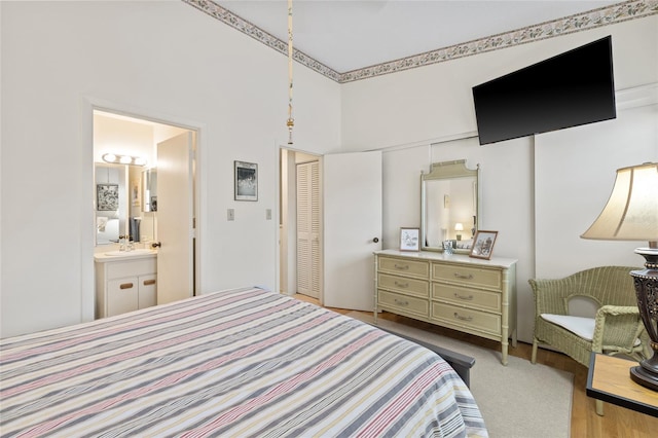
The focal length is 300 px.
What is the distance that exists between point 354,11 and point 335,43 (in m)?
0.57

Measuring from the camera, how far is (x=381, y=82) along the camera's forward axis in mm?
3793

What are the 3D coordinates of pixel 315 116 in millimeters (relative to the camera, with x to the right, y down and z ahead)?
(-173, -1275, 3738)

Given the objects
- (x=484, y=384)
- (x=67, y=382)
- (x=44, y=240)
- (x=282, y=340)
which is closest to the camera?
(x=67, y=382)

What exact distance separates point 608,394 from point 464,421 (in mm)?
475

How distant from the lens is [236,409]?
0.85 meters

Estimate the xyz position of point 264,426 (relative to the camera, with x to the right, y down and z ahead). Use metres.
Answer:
(-0.17, 0.54, 0.78)

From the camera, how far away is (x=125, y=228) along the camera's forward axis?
3.57 m

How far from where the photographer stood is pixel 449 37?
3.14 m

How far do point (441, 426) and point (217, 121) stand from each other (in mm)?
2746

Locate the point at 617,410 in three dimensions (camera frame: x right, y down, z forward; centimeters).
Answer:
(182, 121, 189)

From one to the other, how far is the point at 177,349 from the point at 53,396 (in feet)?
1.23

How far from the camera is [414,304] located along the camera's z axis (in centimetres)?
308

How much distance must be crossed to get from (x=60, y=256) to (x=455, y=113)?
3662 mm

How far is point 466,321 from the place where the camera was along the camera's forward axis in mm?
2729

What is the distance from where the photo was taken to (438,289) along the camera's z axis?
2.90 m

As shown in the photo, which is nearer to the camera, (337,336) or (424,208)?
(337,336)

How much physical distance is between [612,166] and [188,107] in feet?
11.7

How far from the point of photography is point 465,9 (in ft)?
8.86

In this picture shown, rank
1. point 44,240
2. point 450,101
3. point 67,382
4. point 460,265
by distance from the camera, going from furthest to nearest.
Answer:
point 450,101
point 460,265
point 44,240
point 67,382

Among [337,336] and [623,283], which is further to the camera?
[623,283]

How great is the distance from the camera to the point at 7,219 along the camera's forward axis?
173 cm

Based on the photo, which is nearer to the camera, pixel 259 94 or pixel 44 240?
pixel 44 240
